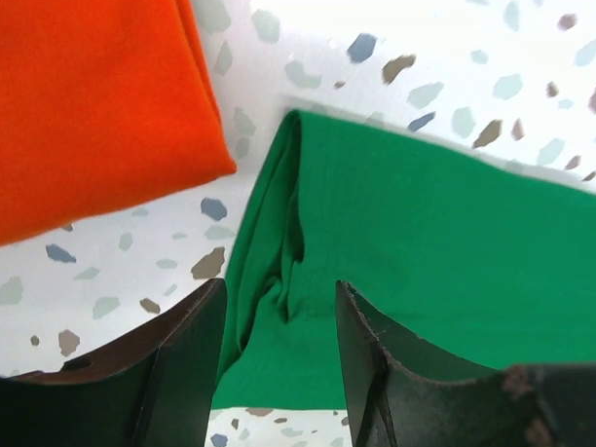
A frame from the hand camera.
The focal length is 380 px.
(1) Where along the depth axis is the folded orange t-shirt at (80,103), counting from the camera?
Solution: 13.4 centimetres.
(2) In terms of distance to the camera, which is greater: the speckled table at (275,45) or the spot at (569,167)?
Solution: The spot at (569,167).
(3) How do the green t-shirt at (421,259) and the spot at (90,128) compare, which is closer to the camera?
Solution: The spot at (90,128).
